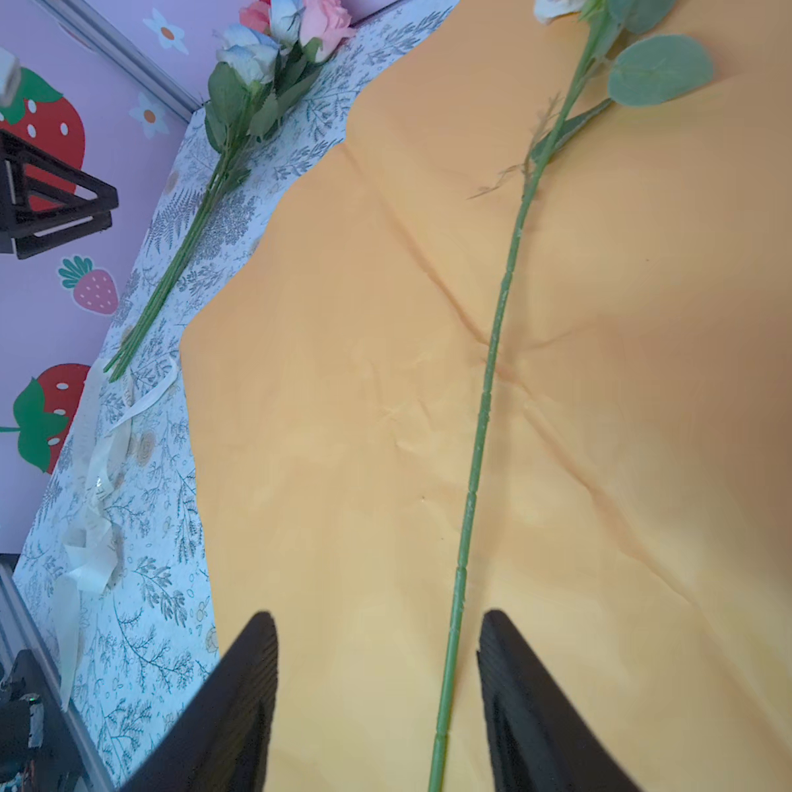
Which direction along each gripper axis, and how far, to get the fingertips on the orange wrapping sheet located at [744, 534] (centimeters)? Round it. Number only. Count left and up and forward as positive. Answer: [-15, -4, 7]
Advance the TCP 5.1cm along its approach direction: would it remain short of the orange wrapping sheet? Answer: Yes
